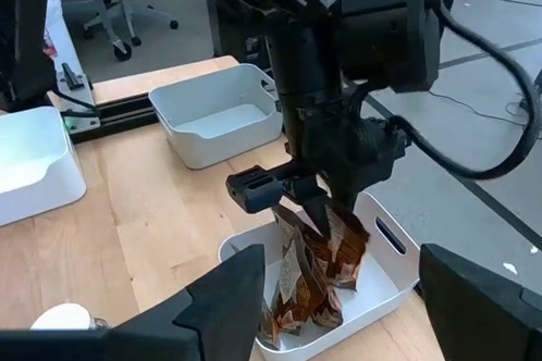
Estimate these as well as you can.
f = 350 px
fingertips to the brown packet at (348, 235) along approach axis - 21.7 centimeters
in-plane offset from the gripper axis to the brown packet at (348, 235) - right 2.9 centimeters and down 10.2 centimeters
